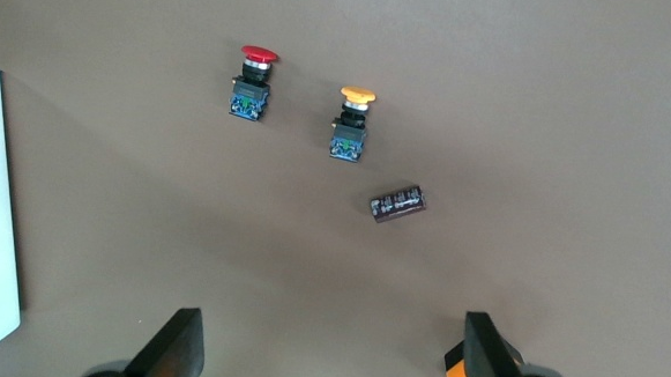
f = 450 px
which direction should the robot hand go, and how much, to face the red button seen at (x=252, y=84) straight on
Measure in inches. left 4.4 inches, then up 4.1 inches
What's the forward offset of the yellow button seen at (x=352, y=126) from the fingertips along the tool axis (inches)? 13.6 inches
Which way to the dark cylinder from the tool tip, left or right? right
How far forward until the jaws are level with the dark cylinder (inches)? 14.1 inches
Tell me how much farther the gripper must advance to line up with the red button seen at (x=252, y=84). Measure in inches. 13.5 inches
Which direction along the image's vertical axis must the gripper shift to point at the yellow button seen at (x=352, y=126)? up
